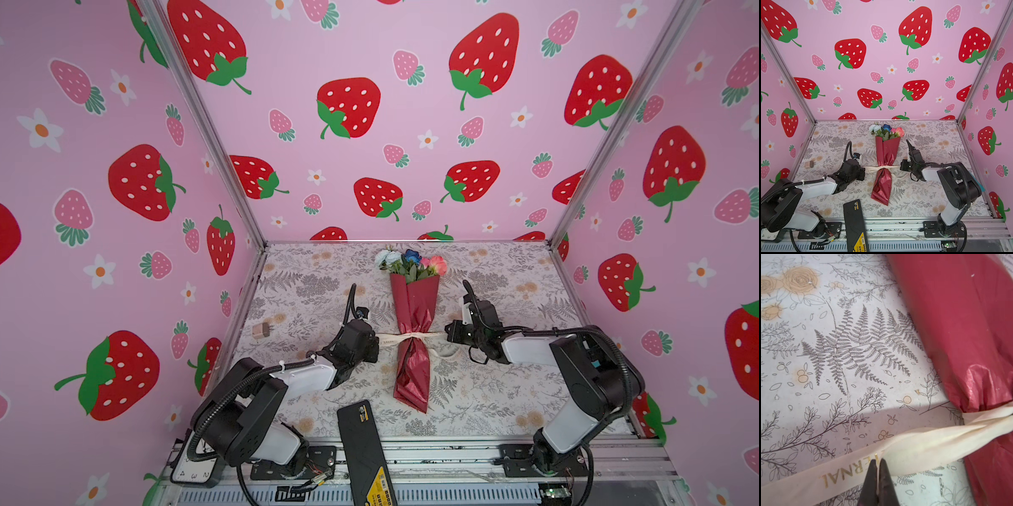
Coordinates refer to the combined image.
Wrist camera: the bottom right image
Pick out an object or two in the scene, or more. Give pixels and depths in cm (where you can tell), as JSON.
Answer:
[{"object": "bouquet", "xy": [966, 319], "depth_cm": 13.7}, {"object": "lettered ribbon", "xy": [922, 445]}]

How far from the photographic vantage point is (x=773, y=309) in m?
0.153

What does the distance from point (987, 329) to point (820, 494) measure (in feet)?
0.651

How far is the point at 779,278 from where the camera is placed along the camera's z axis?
169mm

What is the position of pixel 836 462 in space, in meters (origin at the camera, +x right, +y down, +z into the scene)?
(-0.042, 0.065, 0.113)

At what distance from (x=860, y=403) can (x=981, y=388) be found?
11.0 cm

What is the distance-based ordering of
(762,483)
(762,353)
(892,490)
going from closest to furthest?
(892,490) → (762,483) → (762,353)

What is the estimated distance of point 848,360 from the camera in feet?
0.494

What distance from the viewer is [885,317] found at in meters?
0.180

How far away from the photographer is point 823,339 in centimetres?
15.3

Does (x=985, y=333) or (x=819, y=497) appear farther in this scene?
(x=985, y=333)

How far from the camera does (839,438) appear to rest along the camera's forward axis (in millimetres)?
123

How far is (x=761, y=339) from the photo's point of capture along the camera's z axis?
0.455ft

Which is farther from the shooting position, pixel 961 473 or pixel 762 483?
pixel 961 473

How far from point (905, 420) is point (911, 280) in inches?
5.48

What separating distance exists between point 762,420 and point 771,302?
0.125 meters

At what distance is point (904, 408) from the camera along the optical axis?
0.145 metres

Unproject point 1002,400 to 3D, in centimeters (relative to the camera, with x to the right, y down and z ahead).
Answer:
(9.7, 1.7, 12.5)
